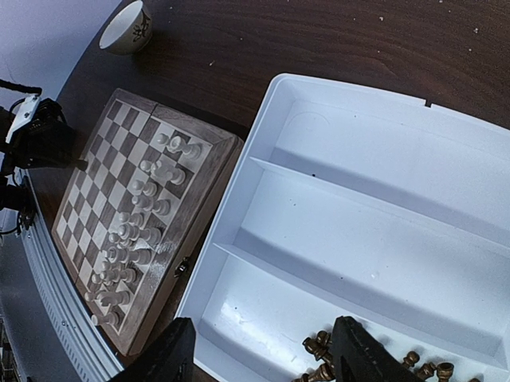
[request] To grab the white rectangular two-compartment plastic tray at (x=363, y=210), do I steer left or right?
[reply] Right.
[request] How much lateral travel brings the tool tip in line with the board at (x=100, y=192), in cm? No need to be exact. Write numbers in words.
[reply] Left twenty-two centimetres.
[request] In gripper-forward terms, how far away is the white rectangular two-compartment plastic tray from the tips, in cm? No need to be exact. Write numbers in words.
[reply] Twelve centimetres.
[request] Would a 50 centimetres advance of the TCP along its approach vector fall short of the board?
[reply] No.
